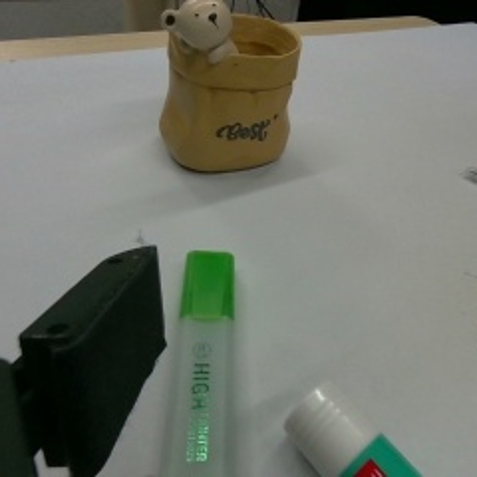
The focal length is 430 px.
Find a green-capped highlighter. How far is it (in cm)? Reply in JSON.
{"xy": [197, 456], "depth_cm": 14.6}
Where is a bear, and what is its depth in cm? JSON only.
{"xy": [197, 22], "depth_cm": 21.1}
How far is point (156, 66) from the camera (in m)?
0.379
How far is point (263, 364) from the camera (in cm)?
18.7
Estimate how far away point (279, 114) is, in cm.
26.9
